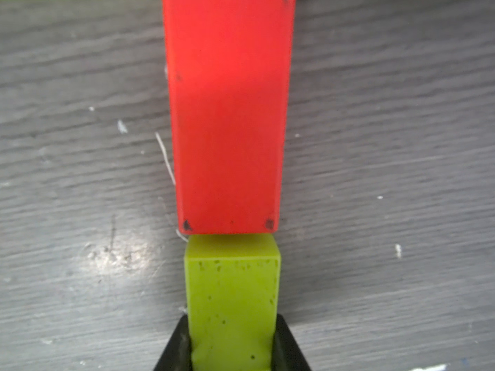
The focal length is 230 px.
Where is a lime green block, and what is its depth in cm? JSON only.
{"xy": [231, 263], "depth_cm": 7.0}
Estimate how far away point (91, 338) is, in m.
0.096
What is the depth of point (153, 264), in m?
0.086
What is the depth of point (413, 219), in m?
0.085
